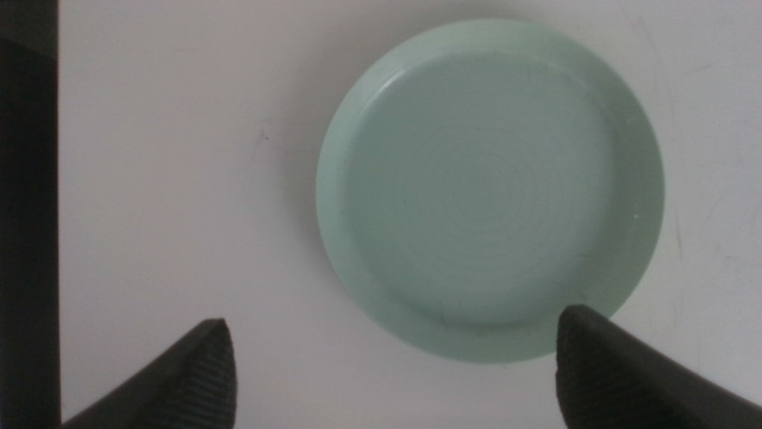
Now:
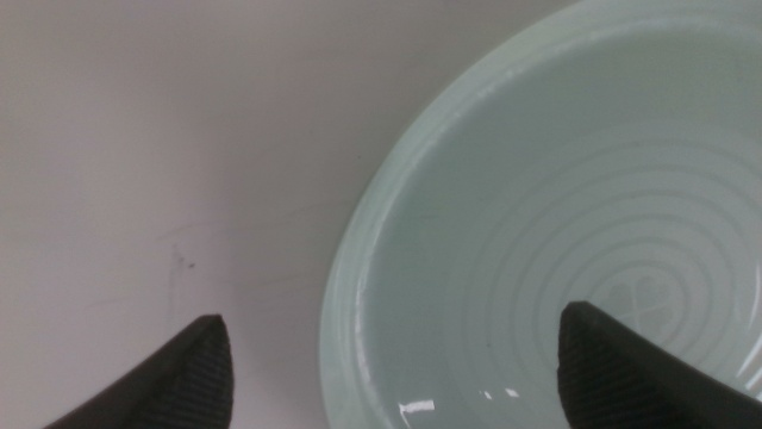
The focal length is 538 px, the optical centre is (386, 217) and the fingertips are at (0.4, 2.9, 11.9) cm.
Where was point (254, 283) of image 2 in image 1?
[294, 151]
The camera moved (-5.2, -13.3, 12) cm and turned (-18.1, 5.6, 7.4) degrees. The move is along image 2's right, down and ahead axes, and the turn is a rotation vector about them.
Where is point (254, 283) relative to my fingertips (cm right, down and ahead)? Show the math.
Match in image 1: (294, 151)
Lens distortion: small
Corrected for the turn = (294, 151) rotated by (18.1, -5.6, -7.4) degrees = (207, -20)
Disparity in y = -20 - 283 = -303 px
Pixels from centre = -20 - 217 = -237 px
Depth = (focal length × move down - pixels from centre × move ahead) / disparity = (538 × (-13.3) - (-237) × 12) / (-303) = (-7155.4 - (-2844)) / (-303) = -4311.4 / (-303) = 14.2 cm
Right of the camera = (x - centre x) × depth / focal length = (254 - 386) × 14.2 / 538 = -3.5 cm
Down from the camera = (y - centre y) × depth / focal length = (283 - 217) × 14.2 / 538 = 1.7 cm
Offset = (right, down, depth) - fingertips = (-3.5, 1.7, 14.2) - (0.4, 2.9, 11.9) = (-3.9, -1.2, 2.3) cm
Is that point where the fingertips would close? no
